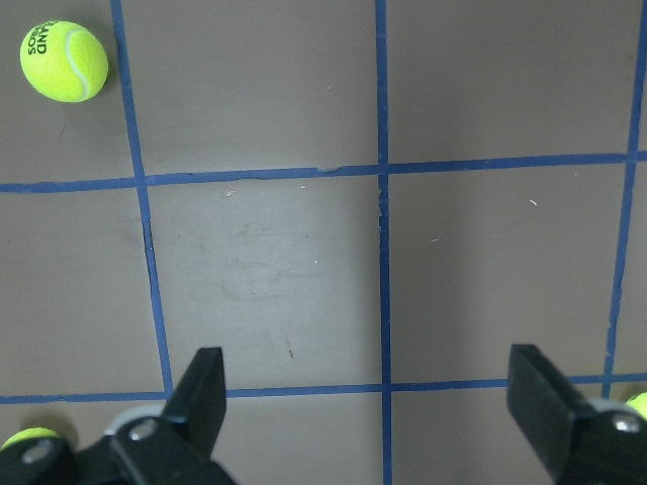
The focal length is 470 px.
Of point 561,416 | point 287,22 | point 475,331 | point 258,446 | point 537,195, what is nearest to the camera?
point 561,416

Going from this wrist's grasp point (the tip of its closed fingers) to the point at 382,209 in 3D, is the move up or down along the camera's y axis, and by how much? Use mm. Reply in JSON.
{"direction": "up", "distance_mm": 70}

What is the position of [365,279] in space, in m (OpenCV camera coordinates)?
(0.035, 0.040, 0.488)

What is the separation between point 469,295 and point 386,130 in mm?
190

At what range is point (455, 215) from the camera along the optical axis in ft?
1.546

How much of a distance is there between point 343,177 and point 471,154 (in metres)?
0.126

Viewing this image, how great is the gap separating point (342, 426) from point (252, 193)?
27.8cm

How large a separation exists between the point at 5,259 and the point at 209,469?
0.515m

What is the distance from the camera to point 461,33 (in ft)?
1.413

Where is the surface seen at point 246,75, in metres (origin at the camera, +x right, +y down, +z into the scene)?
(-0.080, -0.155, 0.441)

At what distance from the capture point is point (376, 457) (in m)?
0.539

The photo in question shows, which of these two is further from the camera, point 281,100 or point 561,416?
point 281,100

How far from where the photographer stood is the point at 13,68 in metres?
0.441

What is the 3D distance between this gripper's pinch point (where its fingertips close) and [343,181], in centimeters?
32.0

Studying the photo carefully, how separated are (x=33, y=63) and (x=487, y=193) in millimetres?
416

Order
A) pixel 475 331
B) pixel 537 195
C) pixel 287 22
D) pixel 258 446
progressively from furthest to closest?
1. pixel 258 446
2. pixel 475 331
3. pixel 537 195
4. pixel 287 22

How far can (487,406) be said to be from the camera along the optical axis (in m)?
0.523

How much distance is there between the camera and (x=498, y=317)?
0.497 meters

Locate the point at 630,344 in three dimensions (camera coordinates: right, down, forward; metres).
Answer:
(0.319, 0.111, 0.504)

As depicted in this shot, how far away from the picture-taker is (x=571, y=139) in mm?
453

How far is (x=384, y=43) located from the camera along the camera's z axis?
43.3cm

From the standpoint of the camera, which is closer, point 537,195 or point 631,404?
point 537,195

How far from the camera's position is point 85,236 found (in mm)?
479

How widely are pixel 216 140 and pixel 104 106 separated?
110 mm

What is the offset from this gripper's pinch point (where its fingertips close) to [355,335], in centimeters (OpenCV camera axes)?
(1.4, 6.3, 34.4)

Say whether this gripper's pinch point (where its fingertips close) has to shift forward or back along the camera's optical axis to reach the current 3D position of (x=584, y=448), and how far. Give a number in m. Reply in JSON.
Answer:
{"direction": "back", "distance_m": 0.065}

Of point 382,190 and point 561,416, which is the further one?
point 382,190
